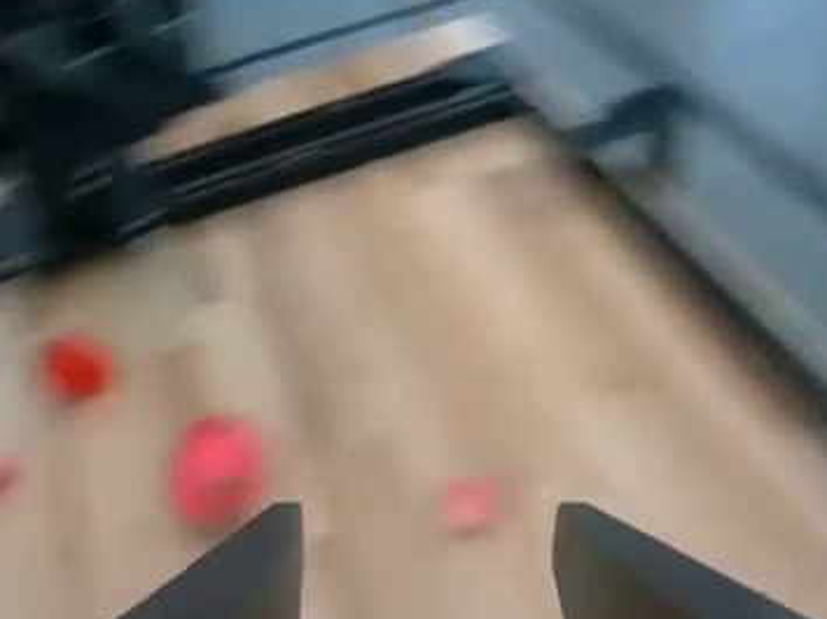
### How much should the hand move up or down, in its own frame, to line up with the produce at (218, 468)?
down by 11.3 centimeters

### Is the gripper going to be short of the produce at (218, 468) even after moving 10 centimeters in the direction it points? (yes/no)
yes

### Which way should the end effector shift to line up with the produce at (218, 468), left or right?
left

